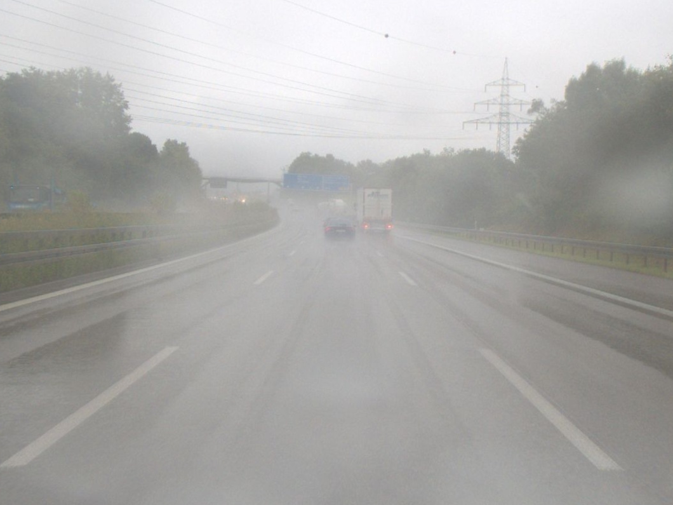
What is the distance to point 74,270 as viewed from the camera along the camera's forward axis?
2566cm

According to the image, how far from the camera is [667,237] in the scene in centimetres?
4400

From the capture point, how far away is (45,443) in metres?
7.11

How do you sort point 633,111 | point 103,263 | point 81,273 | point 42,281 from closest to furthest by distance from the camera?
point 42,281 → point 81,273 → point 103,263 → point 633,111

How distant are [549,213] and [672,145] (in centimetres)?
1672

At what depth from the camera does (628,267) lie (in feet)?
105

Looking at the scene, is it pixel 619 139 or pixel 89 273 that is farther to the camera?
pixel 619 139

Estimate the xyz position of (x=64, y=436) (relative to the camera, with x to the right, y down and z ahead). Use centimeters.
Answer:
(-190, 122, 729)

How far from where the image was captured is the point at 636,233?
4816 cm

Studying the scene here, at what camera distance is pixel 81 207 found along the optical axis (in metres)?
36.0

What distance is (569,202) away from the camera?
213ft

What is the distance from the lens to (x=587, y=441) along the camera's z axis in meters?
7.13

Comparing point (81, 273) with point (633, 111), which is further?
point (633, 111)

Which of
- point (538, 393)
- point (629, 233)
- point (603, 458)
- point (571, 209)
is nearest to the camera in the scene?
point (603, 458)

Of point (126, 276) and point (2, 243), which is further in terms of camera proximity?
point (126, 276)

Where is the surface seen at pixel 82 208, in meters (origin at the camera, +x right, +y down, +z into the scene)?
(-8.76, -1.45, 35.77)

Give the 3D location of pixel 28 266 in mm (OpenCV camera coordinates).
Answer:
(-6553, 282, 22124)

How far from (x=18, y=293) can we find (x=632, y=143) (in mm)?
43942

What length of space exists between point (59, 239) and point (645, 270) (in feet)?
54.5

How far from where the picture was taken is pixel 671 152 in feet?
162

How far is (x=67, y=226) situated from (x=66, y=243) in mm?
4872

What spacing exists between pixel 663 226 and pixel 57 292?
3019 centimetres

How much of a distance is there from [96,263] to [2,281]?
7.67 m
